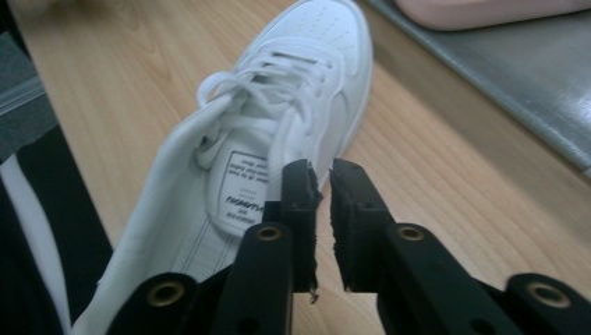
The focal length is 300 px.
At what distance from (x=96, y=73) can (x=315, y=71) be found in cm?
22.7

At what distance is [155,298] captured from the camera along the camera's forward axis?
5.7 centimetres

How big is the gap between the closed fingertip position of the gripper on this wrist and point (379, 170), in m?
0.126

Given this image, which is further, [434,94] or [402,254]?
[434,94]

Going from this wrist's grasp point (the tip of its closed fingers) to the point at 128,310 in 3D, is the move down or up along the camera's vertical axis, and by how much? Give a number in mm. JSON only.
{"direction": "down", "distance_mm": 17}

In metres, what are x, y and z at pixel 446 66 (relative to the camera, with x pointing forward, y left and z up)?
(0.260, -0.132, 0.088)

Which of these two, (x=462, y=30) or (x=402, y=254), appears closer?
(x=402, y=254)

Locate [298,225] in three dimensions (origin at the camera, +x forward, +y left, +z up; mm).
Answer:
(80, -1, -15)

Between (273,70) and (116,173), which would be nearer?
(273,70)

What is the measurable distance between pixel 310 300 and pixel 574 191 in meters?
0.199

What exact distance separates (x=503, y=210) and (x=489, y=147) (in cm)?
4.9

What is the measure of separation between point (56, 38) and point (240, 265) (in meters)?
0.364

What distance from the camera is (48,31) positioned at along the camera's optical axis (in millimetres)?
307

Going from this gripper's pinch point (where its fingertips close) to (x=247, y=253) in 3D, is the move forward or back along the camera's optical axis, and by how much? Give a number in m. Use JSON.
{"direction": "back", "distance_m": 0.047}

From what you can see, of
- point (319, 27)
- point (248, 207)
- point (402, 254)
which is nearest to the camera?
point (402, 254)

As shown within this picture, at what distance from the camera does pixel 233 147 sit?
0.551 feet

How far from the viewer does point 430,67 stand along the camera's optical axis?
10.29 inches

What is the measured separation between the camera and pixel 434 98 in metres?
0.248

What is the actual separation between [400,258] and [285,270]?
0.025m

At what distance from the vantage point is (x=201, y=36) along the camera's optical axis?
0.958 ft

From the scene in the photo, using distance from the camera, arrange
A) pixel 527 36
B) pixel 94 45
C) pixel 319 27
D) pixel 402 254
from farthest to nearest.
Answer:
pixel 94 45 > pixel 527 36 > pixel 319 27 > pixel 402 254

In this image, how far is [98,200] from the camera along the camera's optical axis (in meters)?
0.229

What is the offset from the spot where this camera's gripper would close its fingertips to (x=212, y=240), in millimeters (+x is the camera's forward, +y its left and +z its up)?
(58, 55, -33)

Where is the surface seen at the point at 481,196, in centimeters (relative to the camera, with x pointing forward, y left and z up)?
(21.3, -13.3, -2.0)

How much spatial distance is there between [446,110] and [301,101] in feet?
0.474

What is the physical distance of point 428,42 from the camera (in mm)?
266

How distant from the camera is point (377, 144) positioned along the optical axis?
0.234m
